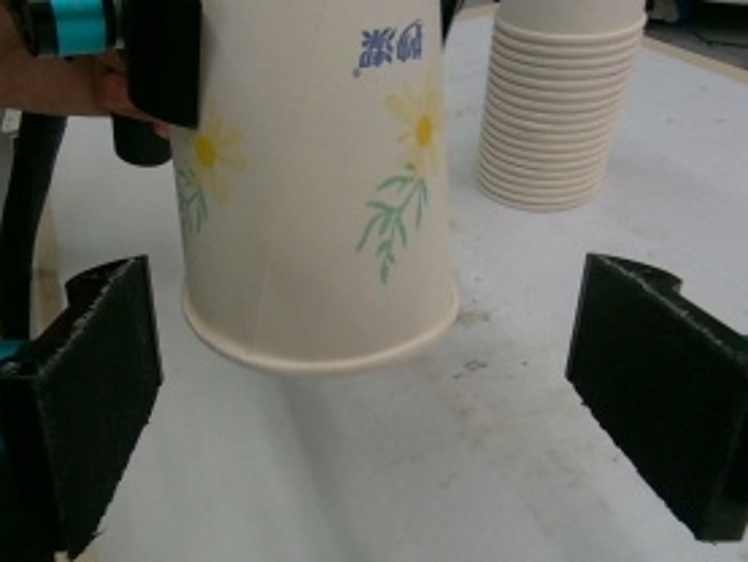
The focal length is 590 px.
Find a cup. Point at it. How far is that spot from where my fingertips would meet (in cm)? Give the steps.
Where the fingertips would meet: pixel (364, 357), depth ≈ 11.2 cm
Cup: pixel (314, 203), depth ≈ 10.5 cm
Ahead = object depth − fingertip depth = 10.5 − 11.2 = -0.7 cm
Right of the fingertips ≈ -0.9 cm
Down from the fingertips ≈ -2.8 cm
Straight-line distance = √(ahead² + right² + down²) = √((-0.7)² + (-0.9)² + (-2.8)²) = 3.0 cm
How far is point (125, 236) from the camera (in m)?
0.344
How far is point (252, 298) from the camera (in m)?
0.117
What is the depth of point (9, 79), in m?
0.221
